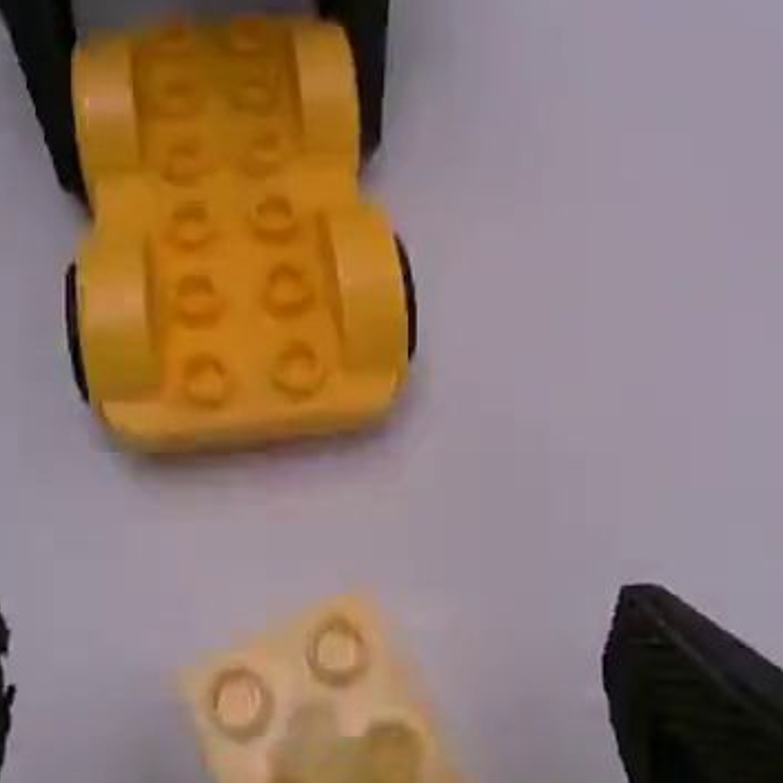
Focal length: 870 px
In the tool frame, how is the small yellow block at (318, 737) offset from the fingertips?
1 millimetre to the right; 40 millimetres down; 20 millimetres forward
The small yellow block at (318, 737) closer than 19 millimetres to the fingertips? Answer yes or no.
no
